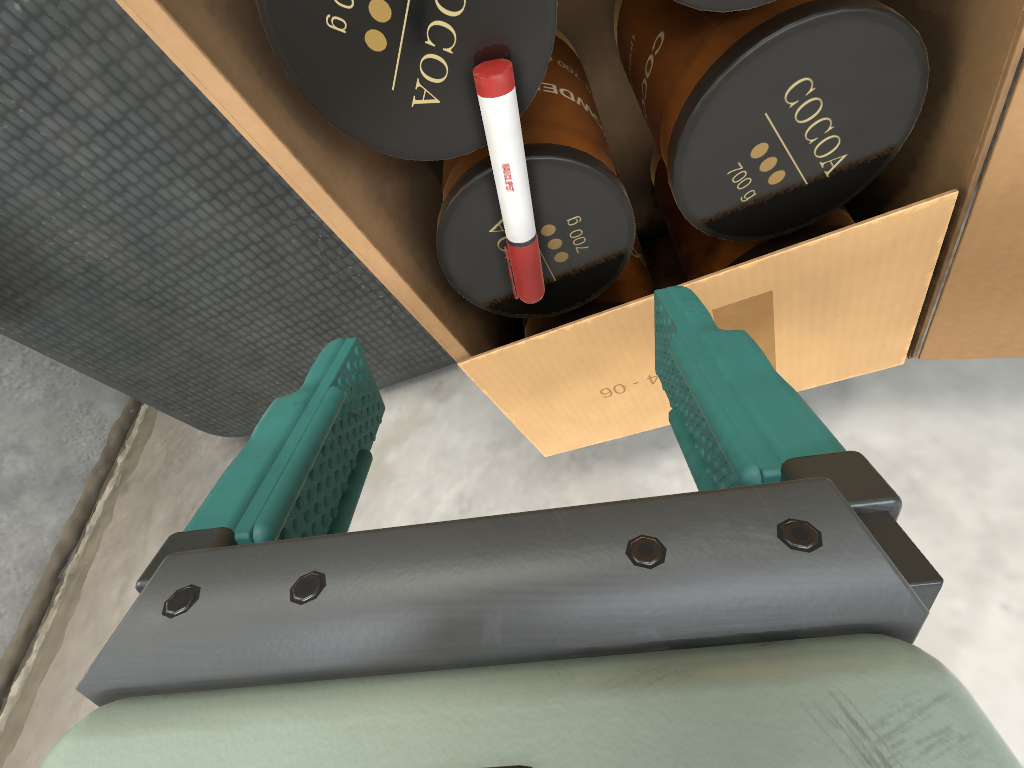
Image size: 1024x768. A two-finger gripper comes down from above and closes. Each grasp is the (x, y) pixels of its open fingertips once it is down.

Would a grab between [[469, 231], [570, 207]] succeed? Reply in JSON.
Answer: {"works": true}

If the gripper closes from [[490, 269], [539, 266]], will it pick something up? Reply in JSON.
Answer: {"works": false, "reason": "off_balance"}

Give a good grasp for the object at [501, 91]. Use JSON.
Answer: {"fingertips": [[479, 204], [551, 192]]}

